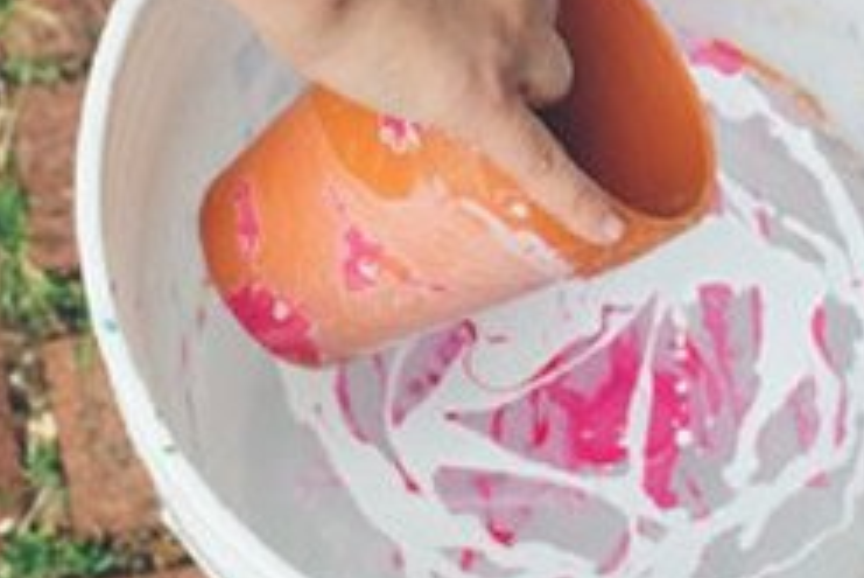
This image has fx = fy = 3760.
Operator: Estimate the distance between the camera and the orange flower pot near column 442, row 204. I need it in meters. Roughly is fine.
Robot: 1.3 m
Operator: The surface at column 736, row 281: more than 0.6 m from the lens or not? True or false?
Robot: True
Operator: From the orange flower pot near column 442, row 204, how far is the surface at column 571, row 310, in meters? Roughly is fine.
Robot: 0.2 m
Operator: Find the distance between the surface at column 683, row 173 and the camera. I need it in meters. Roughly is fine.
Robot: 1.3 m
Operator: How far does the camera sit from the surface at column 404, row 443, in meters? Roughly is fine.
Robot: 1.5 m
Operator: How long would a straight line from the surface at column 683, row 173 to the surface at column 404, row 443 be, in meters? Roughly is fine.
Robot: 0.2 m
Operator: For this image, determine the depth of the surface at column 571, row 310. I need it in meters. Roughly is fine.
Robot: 1.5 m
